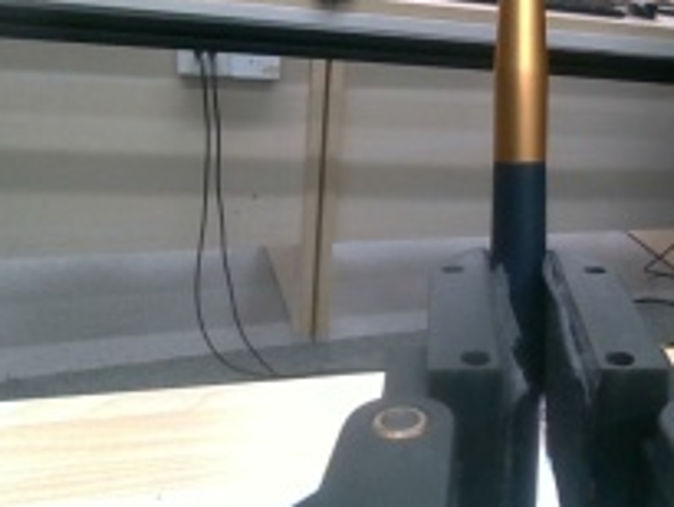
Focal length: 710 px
### Depth to point (202, 74), please.
1.30 m

### What's the distance to point (192, 258) from the camera position?
1.87 m

### Please estimate how far point (248, 248) lies from point (80, 284).
0.47 m

### Is point (80, 284) or point (143, 386) the nearer one?
Point (143, 386)

### How far away does point (248, 248) sit from the point where this was shot?
1.54 m

